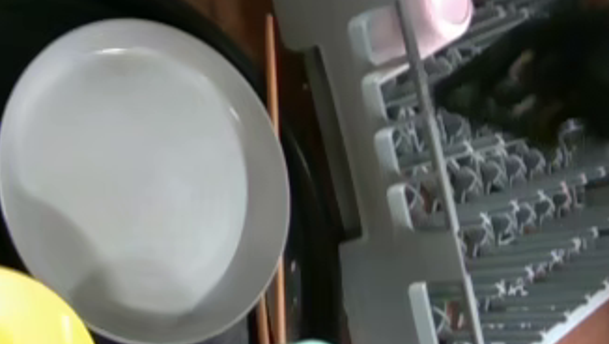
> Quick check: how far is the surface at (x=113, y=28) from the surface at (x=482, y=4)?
18 inches
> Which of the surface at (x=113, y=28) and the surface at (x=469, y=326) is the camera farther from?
the surface at (x=469, y=326)
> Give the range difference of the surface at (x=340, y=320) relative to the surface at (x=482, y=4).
-9 inches
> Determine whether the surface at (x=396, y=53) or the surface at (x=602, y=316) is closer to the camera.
the surface at (x=396, y=53)
